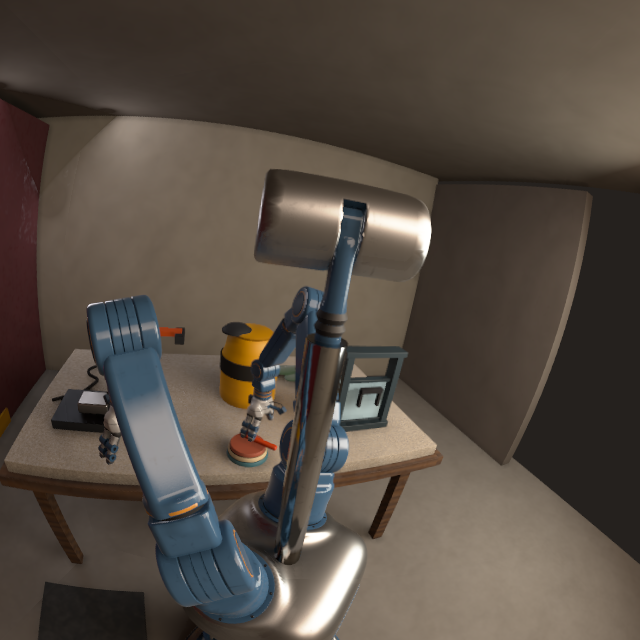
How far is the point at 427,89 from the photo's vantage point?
48.86 inches

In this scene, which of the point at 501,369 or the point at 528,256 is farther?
the point at 501,369

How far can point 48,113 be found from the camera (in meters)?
1.65

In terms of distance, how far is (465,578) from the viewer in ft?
4.20

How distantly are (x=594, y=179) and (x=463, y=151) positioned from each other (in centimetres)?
99.0

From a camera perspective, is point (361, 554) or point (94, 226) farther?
point (94, 226)

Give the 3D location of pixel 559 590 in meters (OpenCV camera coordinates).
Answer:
(1.380, 1.558, 1.077)

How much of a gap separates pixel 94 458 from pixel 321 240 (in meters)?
1.07

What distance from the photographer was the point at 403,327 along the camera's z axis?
12.061 ft

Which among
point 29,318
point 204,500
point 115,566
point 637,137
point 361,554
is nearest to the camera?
point 204,500

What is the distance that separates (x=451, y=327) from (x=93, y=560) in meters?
3.28

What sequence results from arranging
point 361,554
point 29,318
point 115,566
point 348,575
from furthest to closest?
point 29,318 → point 115,566 → point 361,554 → point 348,575

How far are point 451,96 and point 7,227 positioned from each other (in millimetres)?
2912

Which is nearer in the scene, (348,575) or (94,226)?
(348,575)

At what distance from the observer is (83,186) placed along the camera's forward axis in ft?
6.88

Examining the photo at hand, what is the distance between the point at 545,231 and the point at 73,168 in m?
3.81

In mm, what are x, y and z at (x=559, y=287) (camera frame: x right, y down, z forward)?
(1731, -235, 1947)

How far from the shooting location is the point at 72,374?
1.28m

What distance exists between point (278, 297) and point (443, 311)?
1.62 meters

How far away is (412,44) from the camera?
885 millimetres

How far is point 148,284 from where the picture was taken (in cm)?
258.0

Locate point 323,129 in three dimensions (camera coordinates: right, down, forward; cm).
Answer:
(2.7, -147.4, 226.7)

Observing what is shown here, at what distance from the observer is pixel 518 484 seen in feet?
6.76
